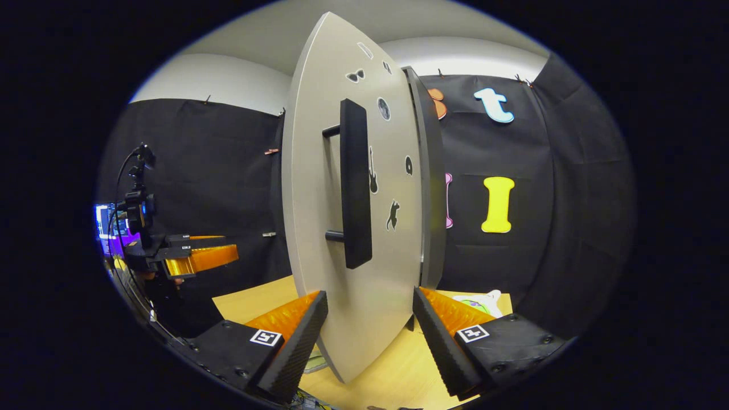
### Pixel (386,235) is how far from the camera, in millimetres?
260 mm

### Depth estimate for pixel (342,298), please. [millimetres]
174 mm

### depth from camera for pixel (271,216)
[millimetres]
1247 mm

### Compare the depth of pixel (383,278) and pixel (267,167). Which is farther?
Pixel (267,167)

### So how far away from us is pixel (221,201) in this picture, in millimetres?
1034 mm

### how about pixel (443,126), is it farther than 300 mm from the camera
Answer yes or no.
Yes

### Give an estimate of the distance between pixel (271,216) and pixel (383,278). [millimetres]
1238 mm

